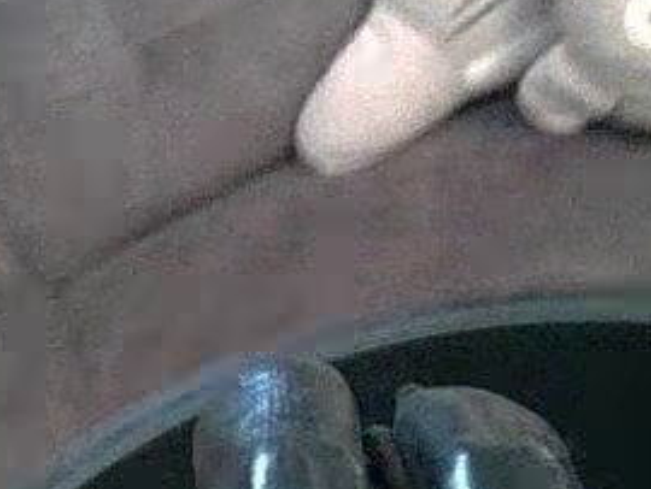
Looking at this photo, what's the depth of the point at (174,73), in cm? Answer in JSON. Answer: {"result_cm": 76.1}
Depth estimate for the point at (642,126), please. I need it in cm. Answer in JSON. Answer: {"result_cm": 70.0}
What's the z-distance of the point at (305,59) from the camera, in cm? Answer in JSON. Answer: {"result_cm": 77.3}
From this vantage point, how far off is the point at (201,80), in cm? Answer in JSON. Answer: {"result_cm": 76.5}
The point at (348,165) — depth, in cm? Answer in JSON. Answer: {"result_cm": 77.2}
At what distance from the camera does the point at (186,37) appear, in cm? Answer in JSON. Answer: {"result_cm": 75.9}
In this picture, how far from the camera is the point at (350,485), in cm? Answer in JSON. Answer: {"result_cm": 7.2}
